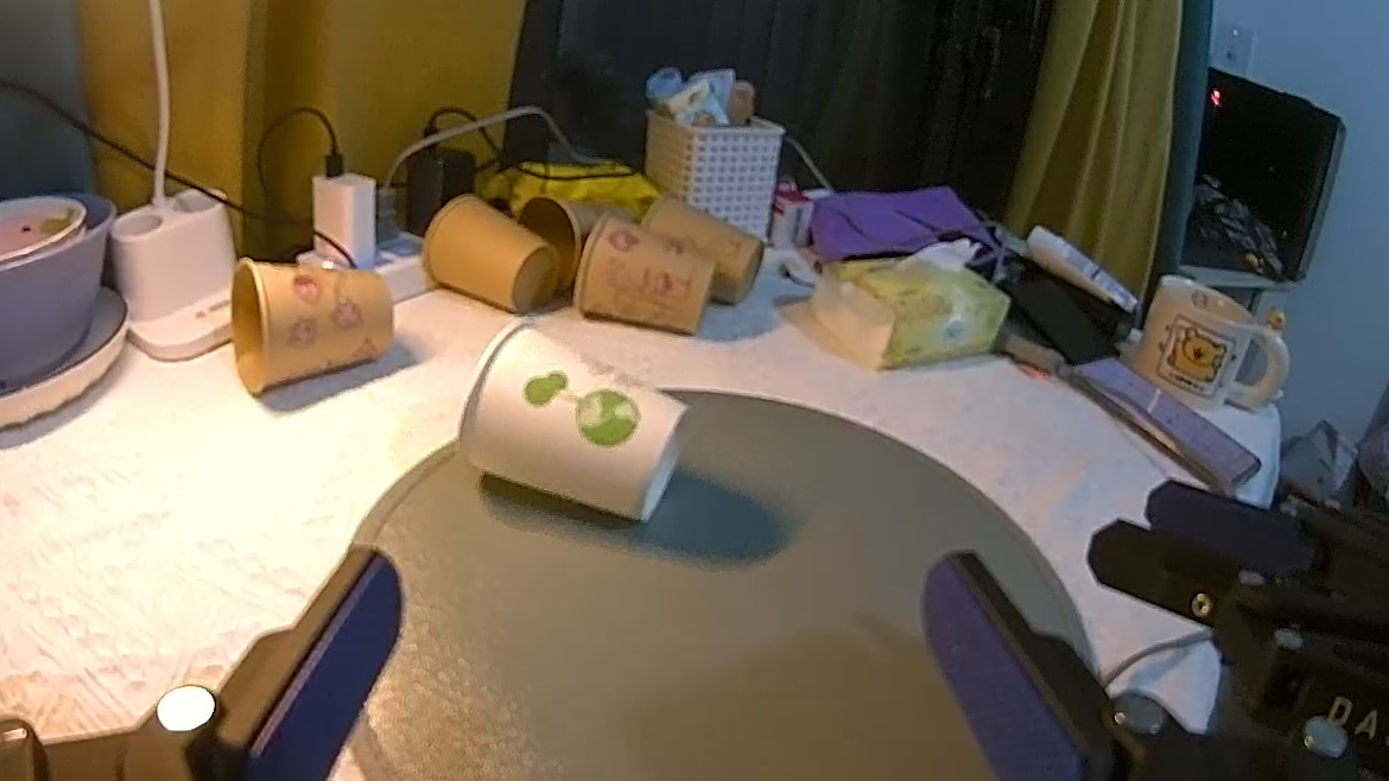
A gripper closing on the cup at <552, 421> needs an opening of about 5.7 cm.
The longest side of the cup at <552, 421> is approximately 8.7 cm.
